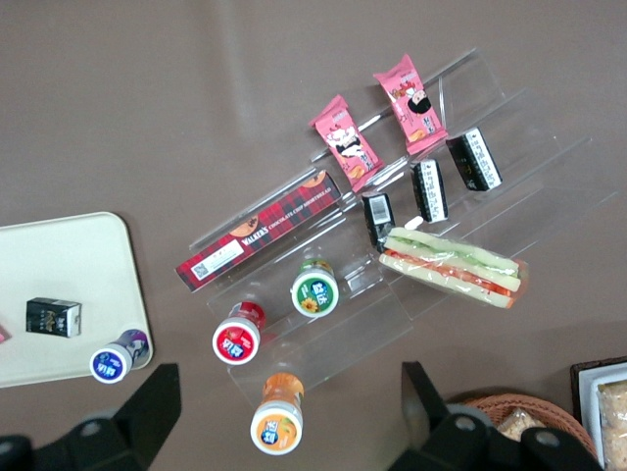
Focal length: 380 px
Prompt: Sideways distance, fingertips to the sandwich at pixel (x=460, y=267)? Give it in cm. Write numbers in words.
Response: Fifteen centimetres to the right

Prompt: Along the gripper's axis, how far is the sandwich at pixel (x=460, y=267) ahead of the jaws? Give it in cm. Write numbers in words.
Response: Twenty-three centimetres

